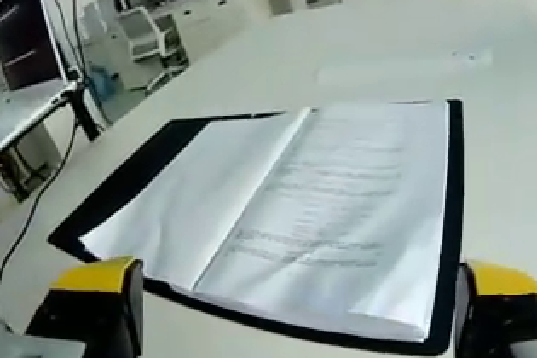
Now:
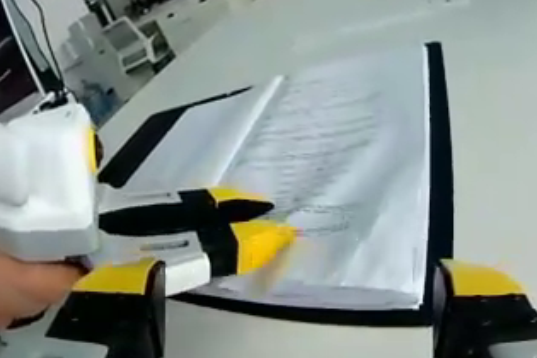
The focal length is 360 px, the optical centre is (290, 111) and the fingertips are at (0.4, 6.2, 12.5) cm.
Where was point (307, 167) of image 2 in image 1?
[332, 202]
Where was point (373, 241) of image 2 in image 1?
[391, 280]
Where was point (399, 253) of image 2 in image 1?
[413, 293]
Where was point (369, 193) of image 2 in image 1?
[389, 237]
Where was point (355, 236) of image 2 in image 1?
[375, 273]
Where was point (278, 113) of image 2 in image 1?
[306, 145]
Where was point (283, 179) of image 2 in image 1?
[308, 209]
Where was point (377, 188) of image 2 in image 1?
[397, 234]
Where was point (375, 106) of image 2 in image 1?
[400, 158]
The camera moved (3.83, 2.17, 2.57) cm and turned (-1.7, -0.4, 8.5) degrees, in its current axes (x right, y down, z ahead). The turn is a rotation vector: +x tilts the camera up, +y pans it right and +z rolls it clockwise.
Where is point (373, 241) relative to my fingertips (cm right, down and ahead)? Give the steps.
Same point in image 1: (391, 280)
Lens distortion: too large to triangulate
Depth by eye ≈ 19.1 cm
Right of the camera ≈ 4.7 cm
Down from the camera ≈ 7.4 cm
From the fingertips = (right, down, depth) - fingertips = (4.7, 7.4, 19.1) - (0.4, 6.2, 12.5) = (4.3, 1.2, 6.6) cm
Is that point where the fingertips would close? no
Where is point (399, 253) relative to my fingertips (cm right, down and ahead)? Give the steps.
Same point in image 1: (413, 293)
Lens distortion: too large to triangulate
Depth by eye ≈ 17.7 cm
Right of the camera ≈ 5.9 cm
Down from the camera ≈ 7.6 cm
From the fingertips = (right, down, depth) - fingertips = (5.9, 7.6, 17.7) - (0.4, 6.2, 12.5) = (5.5, 1.4, 5.2) cm
Is that point where the fingertips would close? no
